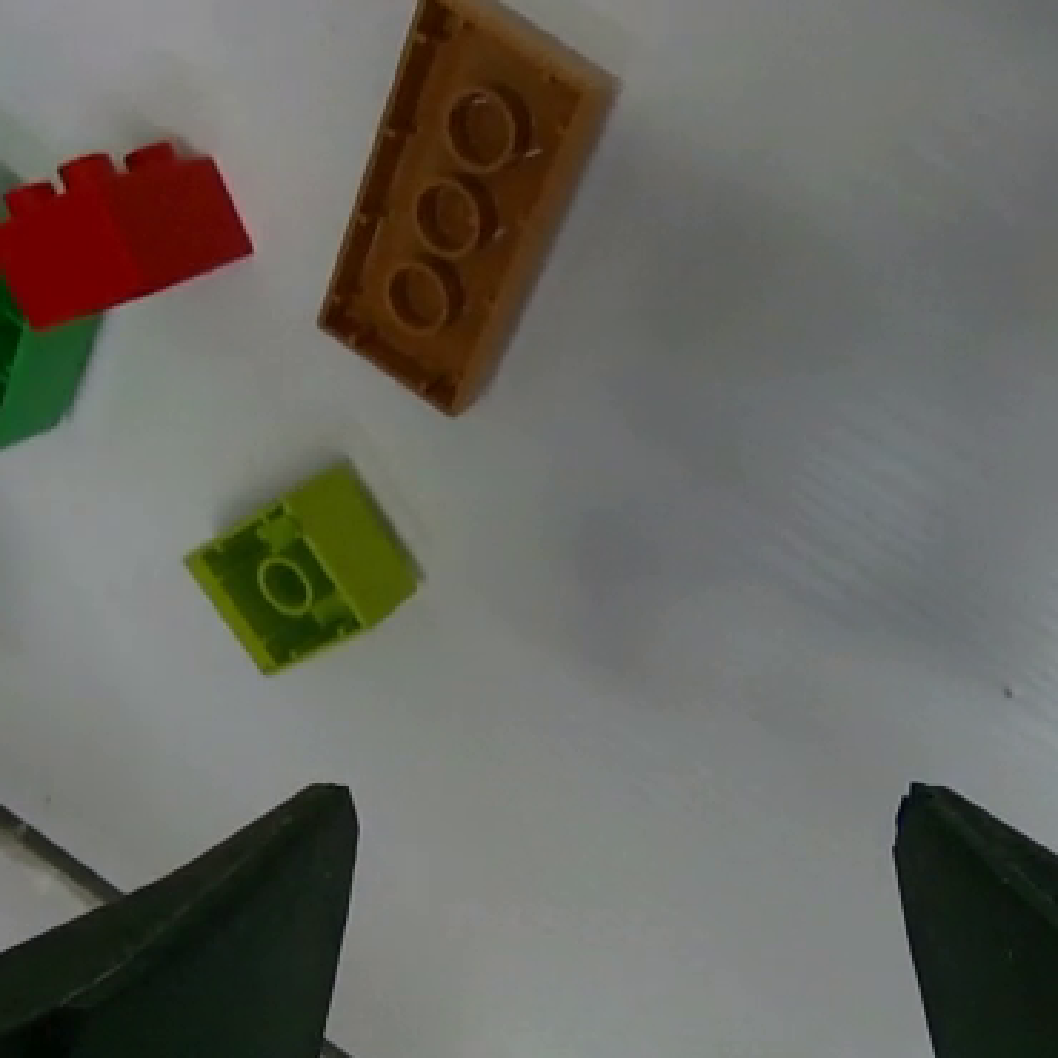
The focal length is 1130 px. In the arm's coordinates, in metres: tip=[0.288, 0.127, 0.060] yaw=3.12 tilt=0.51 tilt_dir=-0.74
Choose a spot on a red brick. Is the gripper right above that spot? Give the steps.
Red brick: at (124, 230)
Spot straight below the gripper: (786, 565)
Gap right in the picture: about -0.114 m
Gap up in the picture: about 0.058 m
Picture right, in the arm's axes = (cos(yaw), sin(yaw)) = (cos(3.12), sin(3.12)) = (-1.000, 0.022)
Picture up, in the arm's axes = (-sin(yaw), cos(yaw)) = (-0.022, -1.000)
Move = gap right * picture right + gap up * picture up = -0.114 * (-1.000, 0.022) + 0.058 * (-0.022, -1.000) = (0.113, -0.061) m
Target = tip + move = (0.288, 0.127) + (0.113, -0.061) = (0.401, 0.066) m
Distance to move = sqrt(0.113^2 + (-0.061)^2) = 0.128 m
Lined up (within 0.02 m)? 0.128 >= 0.02, so no
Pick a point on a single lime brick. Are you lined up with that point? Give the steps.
Single lime brick: at (301, 567)
Spot straight below the gripper: (786, 565)
Gap right in the picture: about -0.095 m
Gap up in the picture: about -0.008 m
Picture right, in the arm's axes = (cos(yaw), sin(yaw)) = (cos(3.12), sin(3.12)) = (-1.000, 0.022)
Picture up, in the arm's axes = (-sin(yaw), cos(yaw)) = (-0.022, -1.000)
Move = gap right * picture right + gap up * picture up = -0.095 * (-1.000, 0.022) + (-0.008) * (-0.022, -1.000) = (0.095, 0.006) m
Target = tip + move = (0.288, 0.127) + (0.095, 0.006) = (0.383, 0.133) m
Distance to move = sqrt(0.095^2 + 0.006^2) = 0.095 m
Lined up (within 0.02 m)? 0.095 >= 0.02, so no
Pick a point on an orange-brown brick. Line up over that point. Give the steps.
Orange-brown brick: at (464, 195)
Spot straight below the gripper: (786, 565)
Gap right in the picture: about -0.057 m
Gap up in the picture: about 0.064 m
Picture right, in the arm's axes = (cos(yaw), sin(yaw)) = (cos(3.12), sin(3.12)) = (-1.000, 0.022)
Picture up, in the arm's axes = (-sin(yaw), cos(yaw)) = (-0.022, -1.000)
Move = gap right * picture right + gap up * picture up = -0.057 * (-1.000, 0.022) + 0.064 * (-0.022, -1.000) = (0.056, -0.065) m
Target = tip + move = (0.288, 0.127) + (0.056, -0.065) = (0.344, 0.062) m
Distance to move = sqrt(0.056^2 + (-0.065)^2) = 0.086 m
Already lined up (within 0.02 m)? 0.086 >= 0.02, so no
